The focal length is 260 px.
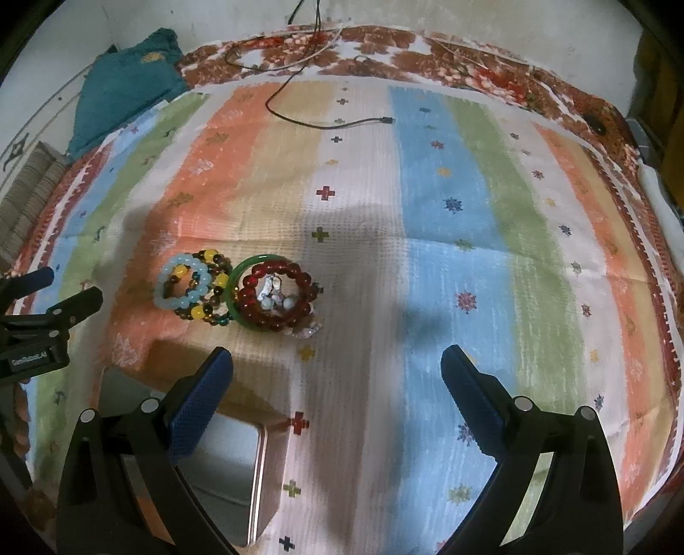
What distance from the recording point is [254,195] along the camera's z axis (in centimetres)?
28.2

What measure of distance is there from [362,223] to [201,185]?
0.218 metres

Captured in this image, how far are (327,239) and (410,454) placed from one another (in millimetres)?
205

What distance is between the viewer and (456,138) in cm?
33.7

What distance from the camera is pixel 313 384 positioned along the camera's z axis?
196mm

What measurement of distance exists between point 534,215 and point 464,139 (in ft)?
0.534

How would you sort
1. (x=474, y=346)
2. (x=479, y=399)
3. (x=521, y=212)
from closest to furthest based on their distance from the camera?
(x=479, y=399) → (x=474, y=346) → (x=521, y=212)

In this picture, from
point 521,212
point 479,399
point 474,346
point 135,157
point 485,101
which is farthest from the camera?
point 485,101

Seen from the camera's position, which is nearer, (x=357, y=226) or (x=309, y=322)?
(x=309, y=322)

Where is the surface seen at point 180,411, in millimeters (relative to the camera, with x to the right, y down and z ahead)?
(-51, 42, 64)

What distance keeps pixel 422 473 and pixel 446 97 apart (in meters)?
0.595

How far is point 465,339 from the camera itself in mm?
208

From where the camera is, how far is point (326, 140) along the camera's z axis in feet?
1.064

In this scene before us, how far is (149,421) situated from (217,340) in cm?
16.5

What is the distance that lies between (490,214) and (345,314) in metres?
0.207

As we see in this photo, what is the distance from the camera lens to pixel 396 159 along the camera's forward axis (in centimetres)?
30.5

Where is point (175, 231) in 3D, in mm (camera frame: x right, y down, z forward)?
(-195, -57, 263)

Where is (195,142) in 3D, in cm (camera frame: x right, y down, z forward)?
(-23.7, -22.3, 33.8)

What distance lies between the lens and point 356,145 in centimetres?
31.8

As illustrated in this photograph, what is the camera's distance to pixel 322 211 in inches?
10.46

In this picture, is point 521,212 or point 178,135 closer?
point 521,212

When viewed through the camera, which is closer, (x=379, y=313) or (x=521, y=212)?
(x=379, y=313)

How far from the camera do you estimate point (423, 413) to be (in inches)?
7.13
